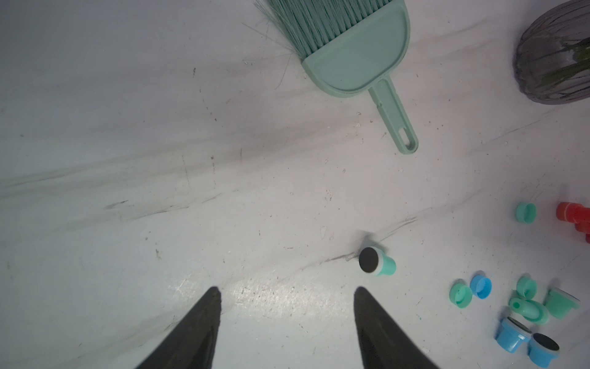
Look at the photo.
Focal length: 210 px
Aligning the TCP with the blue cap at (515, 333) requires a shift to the right.
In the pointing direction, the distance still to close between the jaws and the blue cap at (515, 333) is 10 cm.
